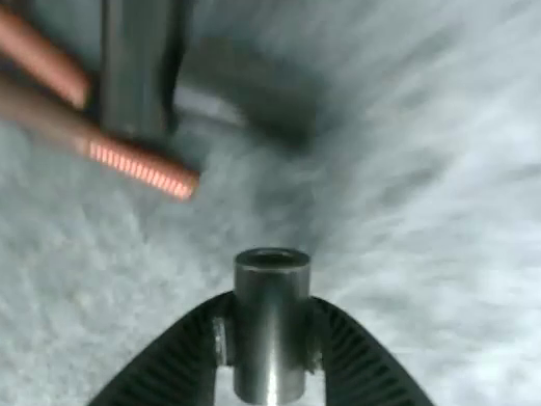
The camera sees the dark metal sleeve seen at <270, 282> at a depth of 10.7 cm.
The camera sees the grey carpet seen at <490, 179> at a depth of 12.1 cm.
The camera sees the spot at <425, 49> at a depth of 11.5 cm.
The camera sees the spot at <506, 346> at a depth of 13.1 cm.
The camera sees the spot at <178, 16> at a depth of 10.8 cm.
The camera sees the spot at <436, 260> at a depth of 12.7 cm.
